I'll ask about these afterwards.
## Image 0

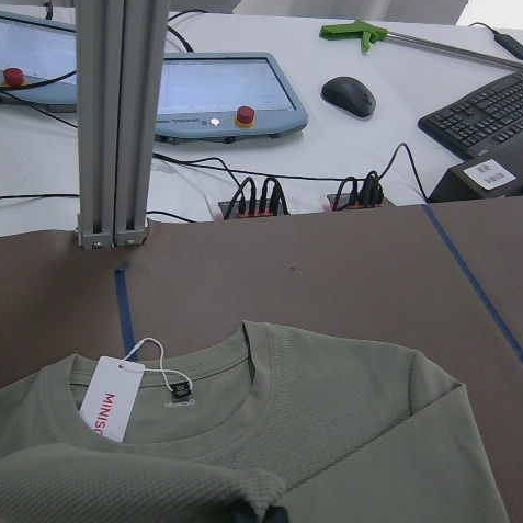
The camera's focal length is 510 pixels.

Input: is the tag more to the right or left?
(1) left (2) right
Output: 1
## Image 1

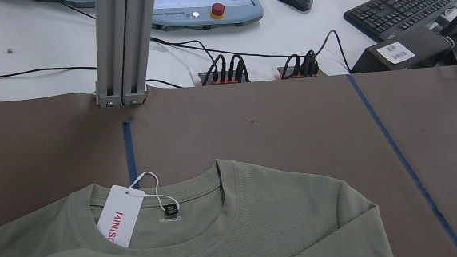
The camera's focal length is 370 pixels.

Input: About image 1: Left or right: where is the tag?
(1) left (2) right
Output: 1
